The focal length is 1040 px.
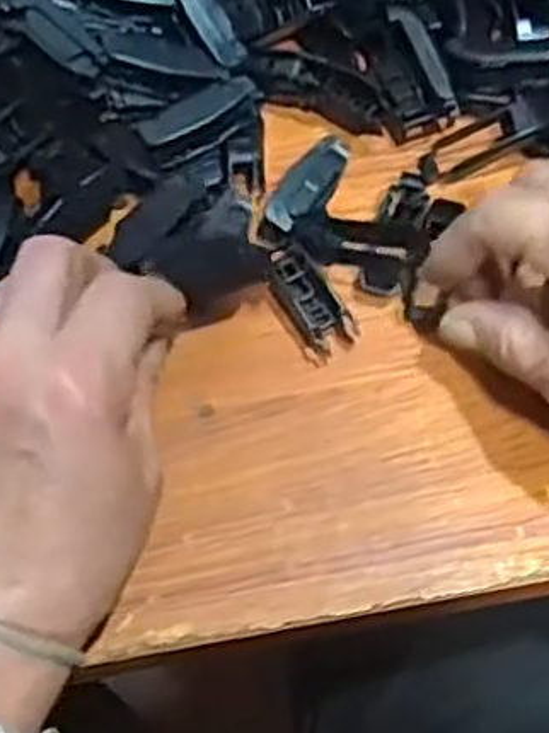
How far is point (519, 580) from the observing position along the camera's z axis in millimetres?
362

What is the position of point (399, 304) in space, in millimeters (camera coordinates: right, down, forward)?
(49, -24, 408)

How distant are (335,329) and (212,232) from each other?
0.06m

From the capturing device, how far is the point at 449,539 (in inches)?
14.44

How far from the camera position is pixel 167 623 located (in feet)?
1.17

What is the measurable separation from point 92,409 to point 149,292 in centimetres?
5.4

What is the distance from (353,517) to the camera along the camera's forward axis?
37.2 cm

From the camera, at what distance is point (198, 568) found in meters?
0.37

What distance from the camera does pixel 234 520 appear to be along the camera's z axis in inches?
14.67

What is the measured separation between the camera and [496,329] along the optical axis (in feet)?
1.17

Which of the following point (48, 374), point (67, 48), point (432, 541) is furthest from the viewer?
point (67, 48)

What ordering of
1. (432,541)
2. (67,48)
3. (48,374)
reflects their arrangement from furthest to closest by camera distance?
(67,48) → (432,541) → (48,374)

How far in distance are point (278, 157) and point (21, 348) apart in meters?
0.17

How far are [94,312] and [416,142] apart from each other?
0.18 metres

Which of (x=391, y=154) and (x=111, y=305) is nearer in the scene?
(x=111, y=305)

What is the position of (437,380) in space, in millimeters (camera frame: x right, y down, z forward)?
(63, 6, 396)

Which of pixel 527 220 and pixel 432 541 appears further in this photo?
pixel 432 541

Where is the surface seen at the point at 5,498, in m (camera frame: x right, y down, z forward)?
(-0.079, 0.039, 0.308)

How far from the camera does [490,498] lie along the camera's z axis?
0.37m

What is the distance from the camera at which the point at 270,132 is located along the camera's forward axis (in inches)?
17.45

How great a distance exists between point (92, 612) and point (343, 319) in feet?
0.48

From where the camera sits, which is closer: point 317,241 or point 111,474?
point 111,474

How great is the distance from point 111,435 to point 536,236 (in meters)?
0.14
